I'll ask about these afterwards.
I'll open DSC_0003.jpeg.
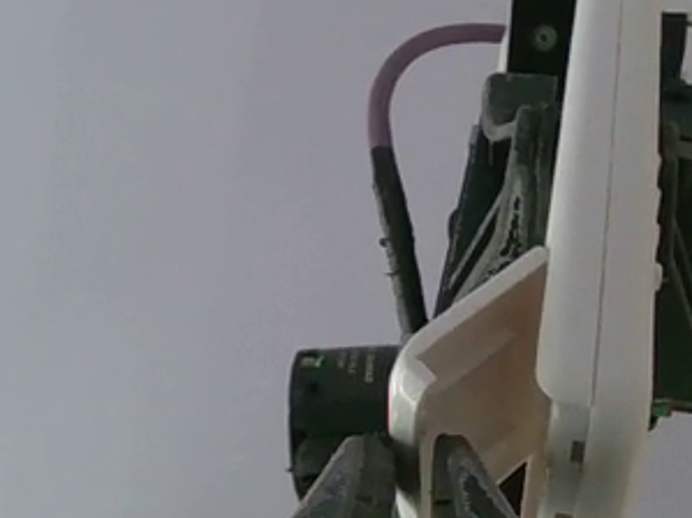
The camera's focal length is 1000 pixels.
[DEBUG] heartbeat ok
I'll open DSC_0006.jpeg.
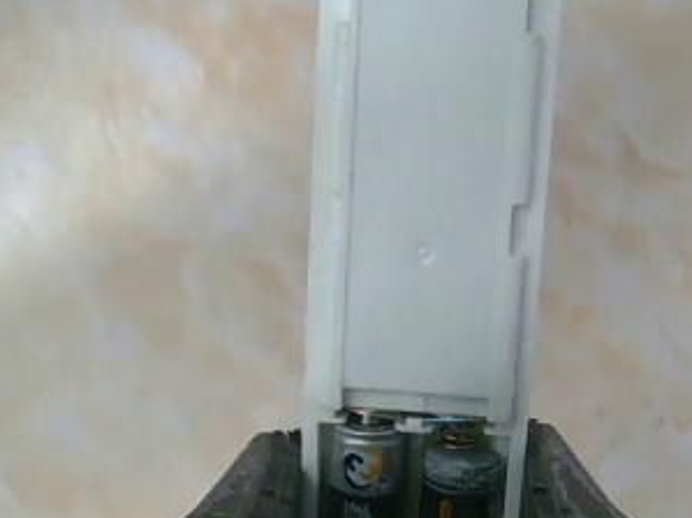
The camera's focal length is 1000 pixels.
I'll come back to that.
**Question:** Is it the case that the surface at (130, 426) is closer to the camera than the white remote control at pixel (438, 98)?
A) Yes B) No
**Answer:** B)

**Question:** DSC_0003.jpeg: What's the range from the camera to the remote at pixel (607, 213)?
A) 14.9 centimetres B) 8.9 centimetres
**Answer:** A)

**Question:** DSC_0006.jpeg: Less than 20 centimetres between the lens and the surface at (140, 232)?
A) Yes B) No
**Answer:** B)

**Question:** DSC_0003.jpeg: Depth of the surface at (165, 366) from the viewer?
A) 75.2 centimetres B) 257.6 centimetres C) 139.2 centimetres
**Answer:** A)

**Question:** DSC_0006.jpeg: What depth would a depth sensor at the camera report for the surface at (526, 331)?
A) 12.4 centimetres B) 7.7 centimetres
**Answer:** A)

